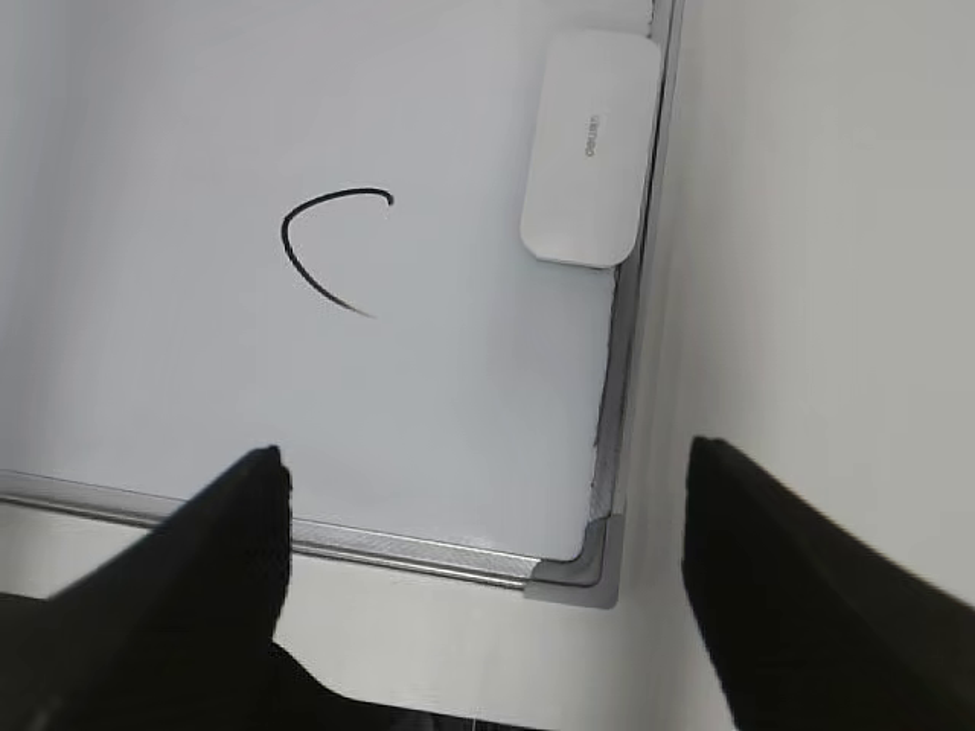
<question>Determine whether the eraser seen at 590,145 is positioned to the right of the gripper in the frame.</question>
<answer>Yes</answer>
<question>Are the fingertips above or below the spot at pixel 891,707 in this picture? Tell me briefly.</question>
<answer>In the picture, the fingertips are above the spot at pixel 891,707.</answer>
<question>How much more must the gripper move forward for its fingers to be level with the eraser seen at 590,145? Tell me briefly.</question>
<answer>The approach-axis offset between the TCP and the eraser seen at 590,145 is 0.335 m.</answer>
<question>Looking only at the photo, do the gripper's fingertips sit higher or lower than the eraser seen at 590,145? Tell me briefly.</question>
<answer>The gripper's fingertips are lower in the photo.</answer>
